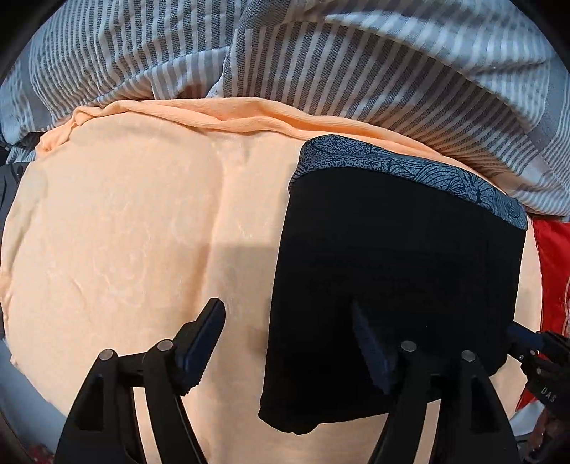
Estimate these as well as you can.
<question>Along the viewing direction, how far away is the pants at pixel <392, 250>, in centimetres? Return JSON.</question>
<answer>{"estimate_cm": 13.8}</answer>
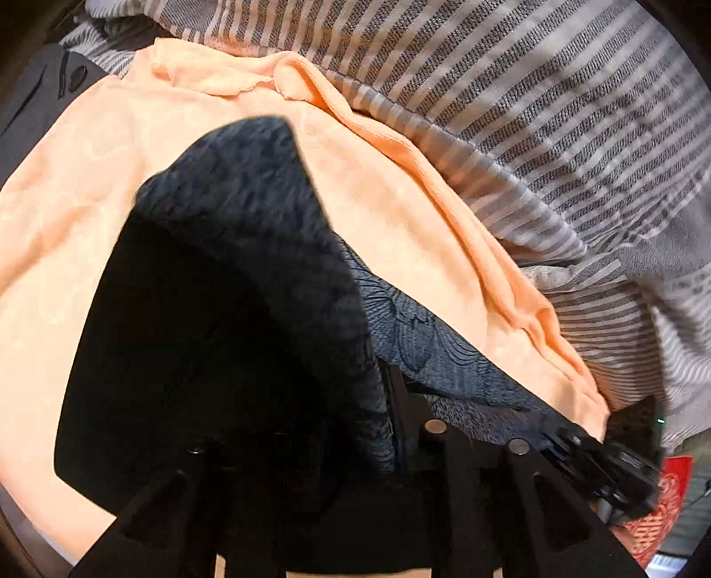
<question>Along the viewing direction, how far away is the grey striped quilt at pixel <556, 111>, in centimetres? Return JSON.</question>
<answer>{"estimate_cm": 6.7}</answer>
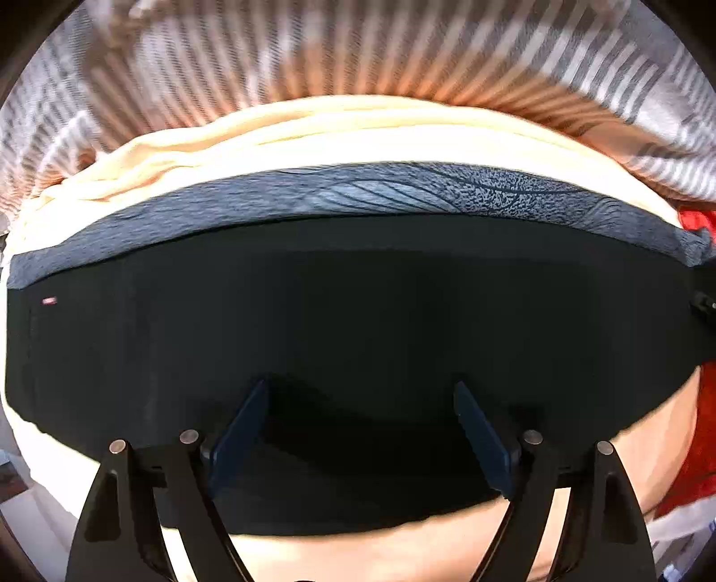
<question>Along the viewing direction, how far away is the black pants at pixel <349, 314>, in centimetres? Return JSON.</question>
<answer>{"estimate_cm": 11.6}</answer>
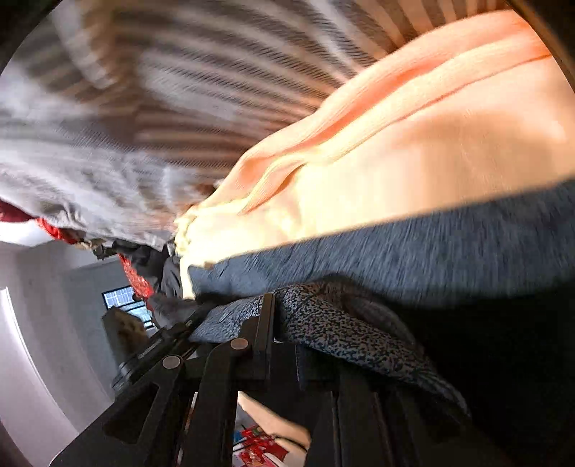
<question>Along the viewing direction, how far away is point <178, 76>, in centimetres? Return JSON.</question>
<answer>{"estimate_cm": 8.9}</answer>
